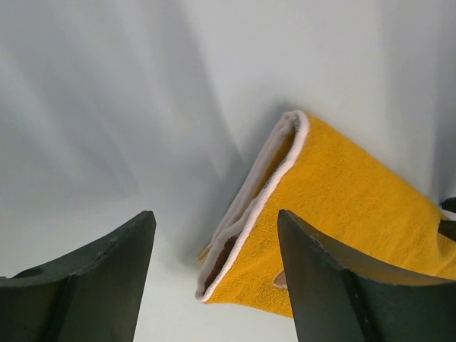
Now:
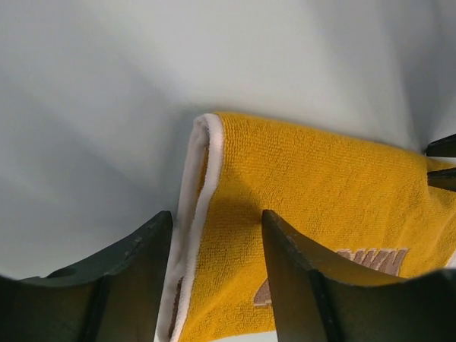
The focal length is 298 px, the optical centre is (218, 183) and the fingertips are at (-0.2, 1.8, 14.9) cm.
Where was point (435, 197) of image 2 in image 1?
[437, 243]
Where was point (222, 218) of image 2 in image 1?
[284, 195]
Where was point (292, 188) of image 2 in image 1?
[337, 191]
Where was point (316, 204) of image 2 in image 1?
[348, 213]
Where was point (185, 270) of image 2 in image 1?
[243, 227]
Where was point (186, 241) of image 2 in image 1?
[248, 205]
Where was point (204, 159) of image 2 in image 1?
[281, 145]
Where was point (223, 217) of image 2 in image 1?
[285, 195]
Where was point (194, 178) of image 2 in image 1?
[269, 158]
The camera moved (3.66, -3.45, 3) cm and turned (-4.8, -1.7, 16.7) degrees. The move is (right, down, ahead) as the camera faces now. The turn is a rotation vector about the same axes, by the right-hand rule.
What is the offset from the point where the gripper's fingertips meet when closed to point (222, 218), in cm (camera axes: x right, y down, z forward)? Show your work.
Match in image 1: (284, 195)
Lens distortion: small
Corrected for the turn = (284, 195) rotated by (4.8, 1.7, -16.7) degrees = (290, 149)
Parallax in y = 149 - 218 = -69 px
Pixels from centre = 149 - 183 = -34 px
Depth = (focal length * move down - pixels from centre * move ahead) / parallax = (298 * (-3.45) - (-34) * 3) / (-69) = (-1028.1 - (-102)) / (-69) = -926.1 / (-69) = 13.4 cm
Right of the camera = (x - centre x) * depth / focal length = (222 - 218) * 13.4 / 298 = 0.2 cm
Down from the camera = (y - centre y) * depth / focal length = (218 - 183) * 13.4 / 298 = 1.6 cm
From the fingertips = (right, down, depth) - fingertips = (0.2, 1.6, 13.4) - (-0.2, 1.8, 14.9) = (0.4, -0.2, -1.5) cm
Between the fingers? maybe
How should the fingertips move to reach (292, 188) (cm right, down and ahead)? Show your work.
Match in image 1: (337, 191)
Lens distortion: small
Corrected for the turn = (337, 191) rotated by (4.8, 1.7, -16.7) degrees = (342, 130)
Parallax in y = 130 - 188 = -58 px
Pixels from centre = 130 - 183 = -53 px
Depth = (focal length * move down - pixels from centre * move ahead) / parallax = (298 * (-3.45) - (-53) * 3) / (-58) = (-1028.1 - (-159)) / (-58) = -869.1 / (-58) = 15.0 cm
Right of the camera = (x - centre x) * depth / focal length = (292 - 218) * 15.0 / 298 = 3.7 cm
Down from the camera = (y - centre y) * depth / focal length = (188 - 183) * 15.0 / 298 = 0.3 cm
From the fingertips = (right, down, depth) - fingertips = (3.7, 0.3, 15.0) - (-0.2, 1.8, 14.9) = (3.9, -1.5, 0.1) cm
Between the fingers? maybe
